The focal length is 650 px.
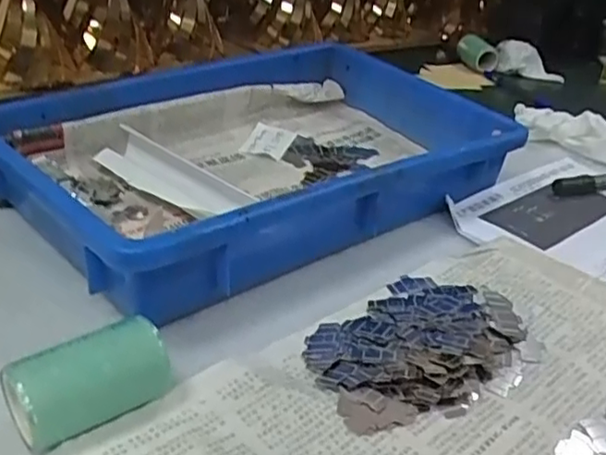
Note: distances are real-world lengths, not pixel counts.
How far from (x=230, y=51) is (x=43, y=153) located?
369 mm

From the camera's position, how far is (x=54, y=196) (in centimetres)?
37.3

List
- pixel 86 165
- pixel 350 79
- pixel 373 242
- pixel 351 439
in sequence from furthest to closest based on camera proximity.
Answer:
1. pixel 350 79
2. pixel 86 165
3. pixel 373 242
4. pixel 351 439

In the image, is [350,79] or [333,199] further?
[350,79]

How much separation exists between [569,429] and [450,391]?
0.062 m

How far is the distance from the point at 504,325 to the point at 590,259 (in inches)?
4.68

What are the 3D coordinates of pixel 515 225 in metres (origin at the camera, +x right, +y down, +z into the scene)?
(0.166, -0.002, 0.499)

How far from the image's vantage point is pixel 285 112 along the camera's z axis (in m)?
0.619

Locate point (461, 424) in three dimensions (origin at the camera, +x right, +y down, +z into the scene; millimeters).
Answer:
(79, 99, 321)

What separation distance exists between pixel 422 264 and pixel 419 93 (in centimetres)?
20.5

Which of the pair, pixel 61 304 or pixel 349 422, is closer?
pixel 349 422

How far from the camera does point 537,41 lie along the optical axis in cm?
101.2

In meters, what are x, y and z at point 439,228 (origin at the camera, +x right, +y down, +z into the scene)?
(0.105, 0.001, 0.493)

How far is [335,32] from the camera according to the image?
93.4 centimetres

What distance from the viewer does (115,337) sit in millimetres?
306

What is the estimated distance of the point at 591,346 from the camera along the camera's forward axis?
14.96 inches

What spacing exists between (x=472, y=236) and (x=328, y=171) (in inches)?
5.41

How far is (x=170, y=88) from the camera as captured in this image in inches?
21.87

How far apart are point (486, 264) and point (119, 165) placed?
11.25 inches

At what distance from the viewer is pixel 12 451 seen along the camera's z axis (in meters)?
0.290

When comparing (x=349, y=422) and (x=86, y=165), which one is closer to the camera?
(x=349, y=422)

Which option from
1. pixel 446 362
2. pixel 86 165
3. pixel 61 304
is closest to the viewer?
pixel 446 362

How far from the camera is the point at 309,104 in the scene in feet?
2.083
